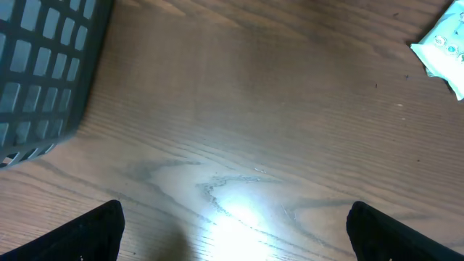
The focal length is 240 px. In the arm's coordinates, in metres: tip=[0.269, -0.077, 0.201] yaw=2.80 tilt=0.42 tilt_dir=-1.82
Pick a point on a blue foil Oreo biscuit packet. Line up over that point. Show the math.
Blue foil Oreo biscuit packet: pixel (438, 50)
Where the gripper would land: (239, 150)
Gap right in the picture ≈ 0.238 m
Gap up in the picture ≈ 0.126 m
Picture right, in the arm's axes = (cos(yaw), sin(yaw)) = (cos(2.80), sin(2.80)) = (-0.942, 0.335)
Picture up, in the arm's axes = (-sin(yaw), cos(yaw)) = (-0.335, -0.942)
Move = gap right × picture right + gap up × picture up = 0.238 × (-0.942, 0.335) + 0.126 × (-0.335, -0.942) = (-0.266, -0.039) m
Goal = tip + move = (0.269, -0.077) + (-0.266, -0.039) = (0.003, -0.116) m
Distance to move = √((-0.266)² + (-0.039)²) = 0.269 m
Lined up before moving (within 0.02 m)? 0.269 ≥ 0.02, so no
